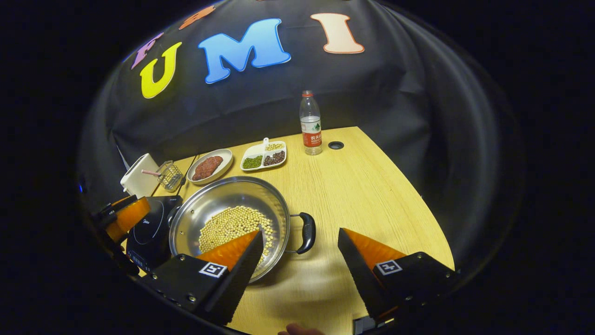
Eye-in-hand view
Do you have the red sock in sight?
No
Say whether the surface at <364, 227> is located less than 7 inches from the camera that shot this.
No
